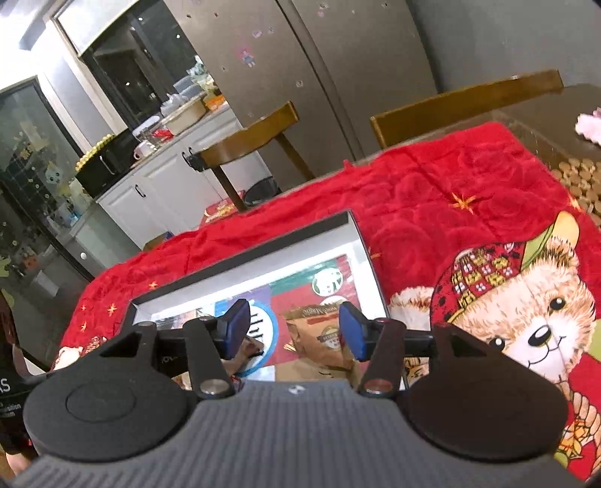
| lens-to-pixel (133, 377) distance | 2 in |
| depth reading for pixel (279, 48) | 38 in |
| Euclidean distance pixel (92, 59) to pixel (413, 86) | 92 in |
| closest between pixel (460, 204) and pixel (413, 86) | pixel (460, 204) |
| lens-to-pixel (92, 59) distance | 57 in |
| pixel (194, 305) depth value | 13 in |
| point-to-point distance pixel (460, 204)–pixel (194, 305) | 13 in |
